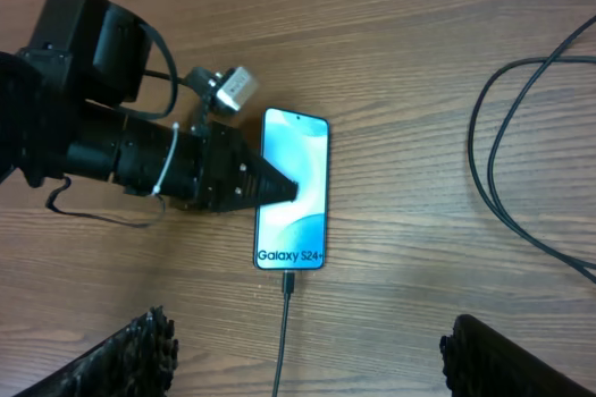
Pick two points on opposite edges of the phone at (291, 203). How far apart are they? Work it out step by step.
Actual size ≈ 16.6 cm
Edge pixels: (289, 269), (296, 113)
Size in pixels = √((296 − 289)² + (269 − 113)²) = 156 px
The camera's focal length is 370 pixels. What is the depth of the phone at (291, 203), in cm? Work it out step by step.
Depth = focal length × actual size ÷ size in pixels = 370 × 16.6 ÷ 156 = 39.4 cm
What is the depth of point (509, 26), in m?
0.365
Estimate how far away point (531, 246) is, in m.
0.337
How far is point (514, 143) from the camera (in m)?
0.351
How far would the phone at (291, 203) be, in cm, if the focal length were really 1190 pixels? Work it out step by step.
Depth = focal length × actual size ÷ size in pixels = 1190 × 16.6 ÷ 156 = 126.6 cm
